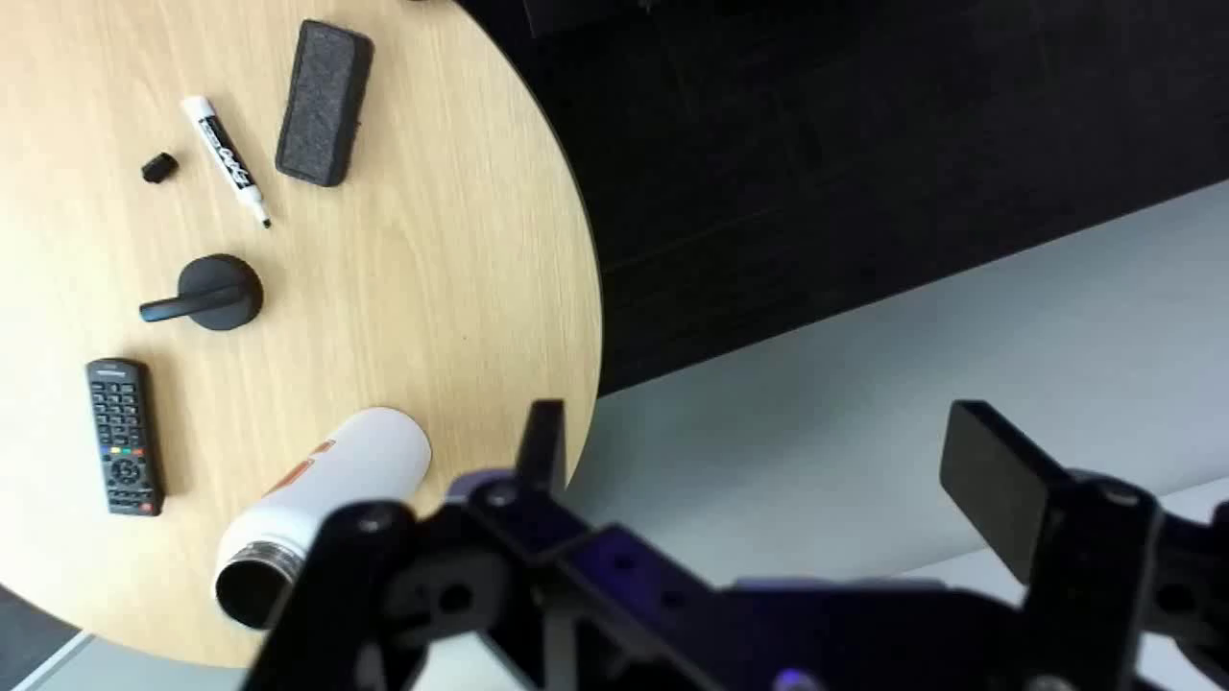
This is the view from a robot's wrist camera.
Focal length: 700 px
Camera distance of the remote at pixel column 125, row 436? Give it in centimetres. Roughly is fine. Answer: It's roughly 66cm from the lens.
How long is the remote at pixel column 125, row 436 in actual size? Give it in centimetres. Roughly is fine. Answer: Maybe 16cm.
